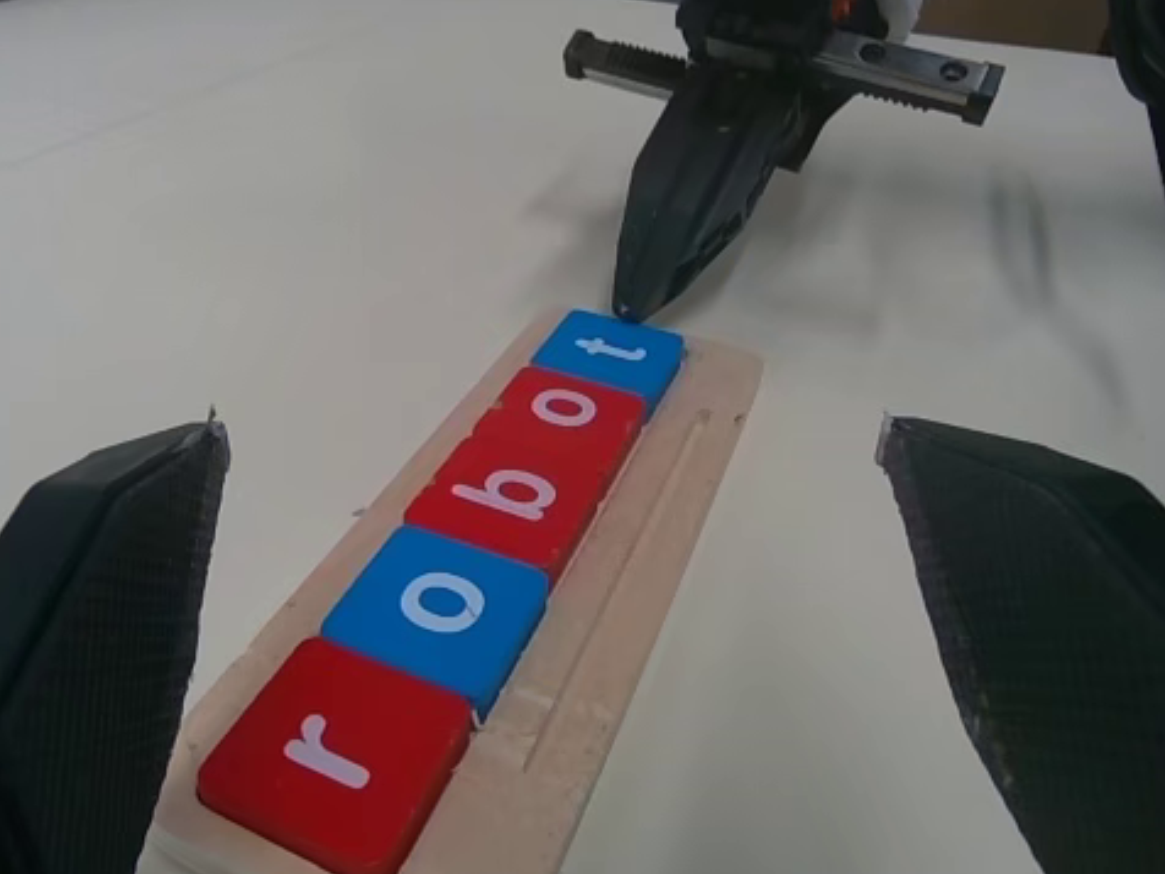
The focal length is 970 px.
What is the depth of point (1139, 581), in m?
0.066
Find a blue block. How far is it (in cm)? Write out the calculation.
Pixel: (439, 608)
Edges: (365, 569), (522, 649)
Apparent size = √((522 − 365)² + (649 − 569)²) = 176 px
Real size ≈ 3.2 cm
Depth = focal length × real size / apparent size = 970 × 3.2 / 176 = 17.6 cm
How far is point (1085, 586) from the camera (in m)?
0.071
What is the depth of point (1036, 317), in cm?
28.0
